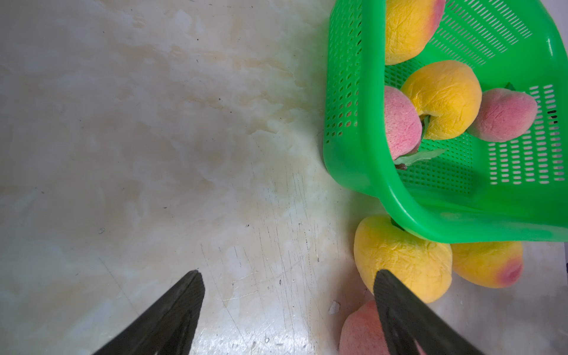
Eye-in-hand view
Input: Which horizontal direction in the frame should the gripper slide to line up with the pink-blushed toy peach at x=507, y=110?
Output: right
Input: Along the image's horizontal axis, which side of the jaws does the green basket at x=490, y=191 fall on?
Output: right
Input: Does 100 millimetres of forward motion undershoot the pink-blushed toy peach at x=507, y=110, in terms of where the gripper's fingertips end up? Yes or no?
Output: yes
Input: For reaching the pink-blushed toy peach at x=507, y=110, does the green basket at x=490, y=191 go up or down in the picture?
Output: up
